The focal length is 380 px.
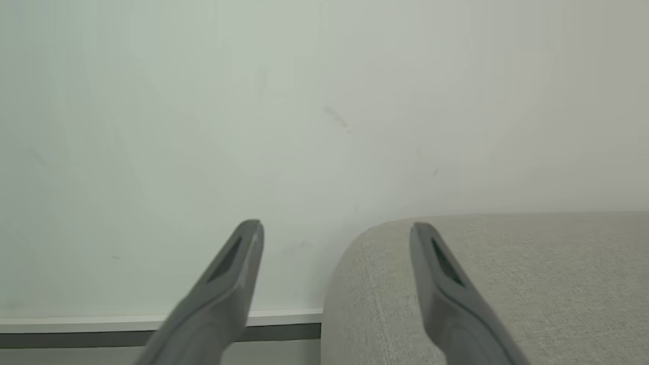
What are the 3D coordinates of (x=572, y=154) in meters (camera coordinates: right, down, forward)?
(0.403, -0.047, 0.586)

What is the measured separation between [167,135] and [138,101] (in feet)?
0.186

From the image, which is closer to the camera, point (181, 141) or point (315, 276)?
point (181, 141)

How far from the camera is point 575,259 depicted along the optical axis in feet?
1.118

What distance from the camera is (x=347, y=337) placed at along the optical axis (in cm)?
35.0

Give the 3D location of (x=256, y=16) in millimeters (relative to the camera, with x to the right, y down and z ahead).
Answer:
(-87, -210, 487)

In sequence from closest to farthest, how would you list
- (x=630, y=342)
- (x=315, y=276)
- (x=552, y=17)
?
1. (x=630, y=342)
2. (x=552, y=17)
3. (x=315, y=276)

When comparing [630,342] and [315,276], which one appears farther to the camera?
[315,276]

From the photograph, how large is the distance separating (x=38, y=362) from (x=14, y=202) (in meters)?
0.305

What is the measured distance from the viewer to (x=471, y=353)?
0.213 ft

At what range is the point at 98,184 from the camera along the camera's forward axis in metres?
0.560

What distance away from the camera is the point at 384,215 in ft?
2.004

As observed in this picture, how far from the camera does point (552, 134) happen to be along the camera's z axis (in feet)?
1.874

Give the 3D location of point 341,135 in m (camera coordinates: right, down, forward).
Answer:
(0.024, -0.070, 0.554)

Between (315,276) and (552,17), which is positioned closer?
(552,17)

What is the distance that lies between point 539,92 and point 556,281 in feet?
1.115

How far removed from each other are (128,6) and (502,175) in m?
0.582

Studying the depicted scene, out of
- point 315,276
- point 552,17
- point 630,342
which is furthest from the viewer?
point 315,276

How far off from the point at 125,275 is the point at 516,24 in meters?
0.717

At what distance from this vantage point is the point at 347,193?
594 mm

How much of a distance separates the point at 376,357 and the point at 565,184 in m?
0.501

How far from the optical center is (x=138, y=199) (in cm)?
57.4

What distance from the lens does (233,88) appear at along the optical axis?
20.47 inches
